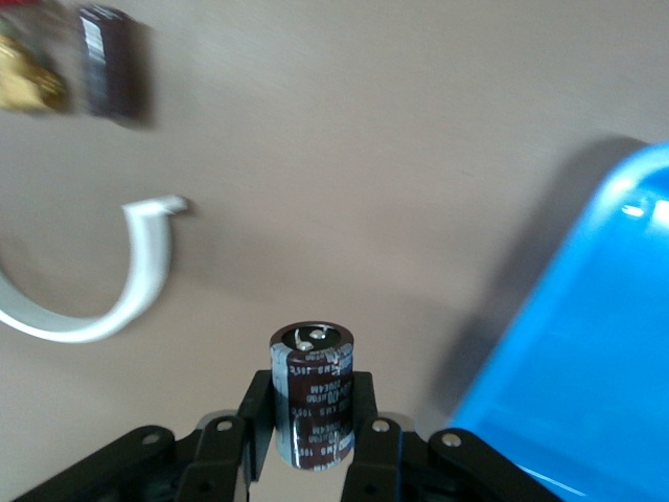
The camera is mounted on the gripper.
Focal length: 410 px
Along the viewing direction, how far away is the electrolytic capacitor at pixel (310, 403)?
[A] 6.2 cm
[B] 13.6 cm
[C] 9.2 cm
[B]
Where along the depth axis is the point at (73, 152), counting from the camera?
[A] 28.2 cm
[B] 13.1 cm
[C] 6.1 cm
[A]
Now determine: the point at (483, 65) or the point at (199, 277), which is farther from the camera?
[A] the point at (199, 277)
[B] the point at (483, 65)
[A]
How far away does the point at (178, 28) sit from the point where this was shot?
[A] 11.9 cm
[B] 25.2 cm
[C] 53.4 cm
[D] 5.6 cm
[B]
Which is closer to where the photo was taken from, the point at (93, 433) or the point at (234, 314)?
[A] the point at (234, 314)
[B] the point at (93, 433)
[A]
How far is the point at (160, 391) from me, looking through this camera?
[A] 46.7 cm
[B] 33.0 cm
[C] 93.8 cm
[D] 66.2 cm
[B]
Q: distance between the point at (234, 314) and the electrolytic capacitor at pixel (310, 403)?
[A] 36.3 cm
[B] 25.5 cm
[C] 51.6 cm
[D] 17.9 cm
[D]
